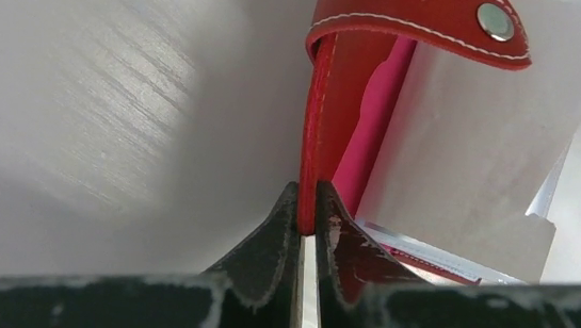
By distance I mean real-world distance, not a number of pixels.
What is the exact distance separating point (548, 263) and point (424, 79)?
16.2 centimetres

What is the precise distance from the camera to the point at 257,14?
138 mm

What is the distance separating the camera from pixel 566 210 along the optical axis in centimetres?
24.8

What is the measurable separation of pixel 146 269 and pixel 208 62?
6.0 cm

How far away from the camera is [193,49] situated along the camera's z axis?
130mm

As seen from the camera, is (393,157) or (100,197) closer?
(100,197)

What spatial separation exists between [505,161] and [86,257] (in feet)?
0.378

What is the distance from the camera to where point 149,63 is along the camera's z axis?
12.4 cm

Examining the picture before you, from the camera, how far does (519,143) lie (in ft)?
0.411

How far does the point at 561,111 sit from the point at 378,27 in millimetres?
67

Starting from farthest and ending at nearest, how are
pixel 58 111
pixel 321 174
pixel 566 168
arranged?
pixel 566 168 → pixel 321 174 → pixel 58 111

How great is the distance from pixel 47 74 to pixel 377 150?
95mm

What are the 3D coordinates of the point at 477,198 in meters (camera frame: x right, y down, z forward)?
(0.053, 0.010, 0.128)

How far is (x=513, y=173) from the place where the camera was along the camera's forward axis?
0.411 feet

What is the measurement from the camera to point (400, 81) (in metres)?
0.147

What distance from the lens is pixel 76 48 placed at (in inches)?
4.51

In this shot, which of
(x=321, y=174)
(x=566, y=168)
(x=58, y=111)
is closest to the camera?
(x=58, y=111)

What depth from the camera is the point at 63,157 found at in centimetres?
11.6

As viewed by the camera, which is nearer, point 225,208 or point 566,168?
point 225,208

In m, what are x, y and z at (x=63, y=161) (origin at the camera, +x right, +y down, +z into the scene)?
(-0.056, -0.001, 0.116)

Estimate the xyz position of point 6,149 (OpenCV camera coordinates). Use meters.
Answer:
(-0.066, -0.004, 0.110)

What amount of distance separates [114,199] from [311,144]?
0.178 feet
